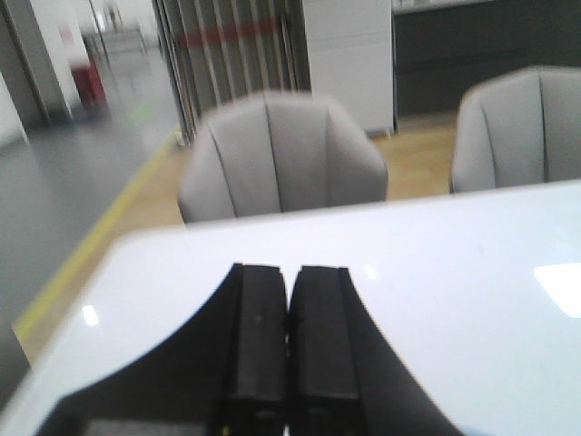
Along the camera's viewing axis, the surface at (465, 106) is 101.3 cm out.
Along the camera's viewing axis, the surface at (328, 163) is 109.5 cm out.
Along the camera's viewing axis, the surface at (222, 311) is 9.3 cm out.
Along the camera's viewing axis, the surface at (244, 236) is 82.6 cm out.
Along the camera's viewing axis, the surface at (87, 317) is 66.5 cm out.
Along the camera's viewing axis, the surface at (87, 345) is 61.1 cm out.
